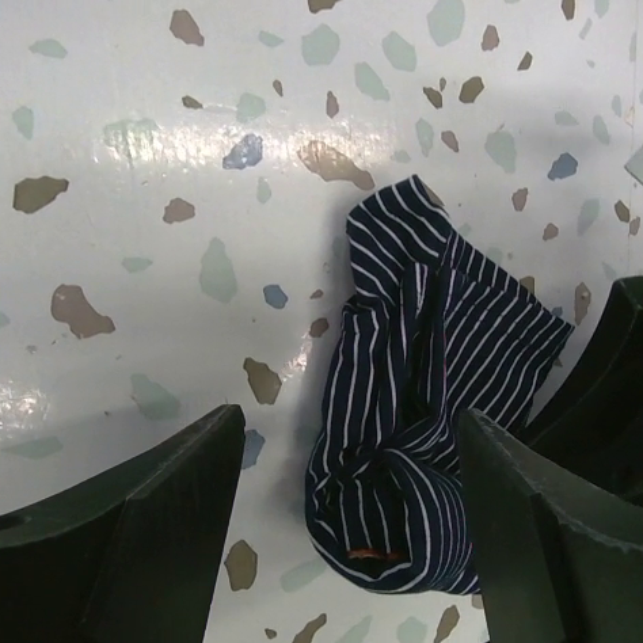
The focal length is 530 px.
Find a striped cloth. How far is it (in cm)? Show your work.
Pixel: (444, 338)
Endpoints: (408, 592), (465, 241)
Size in the image = √((465 - 408)² + (592 - 241)²) = 356 px
Real size ≈ 13.5 cm
Distance = focal length × real size / size in the image = 530 × 13.5 / 356 = 20.1 cm
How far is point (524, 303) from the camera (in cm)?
23.1
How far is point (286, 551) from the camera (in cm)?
20.6
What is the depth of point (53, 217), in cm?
15.3
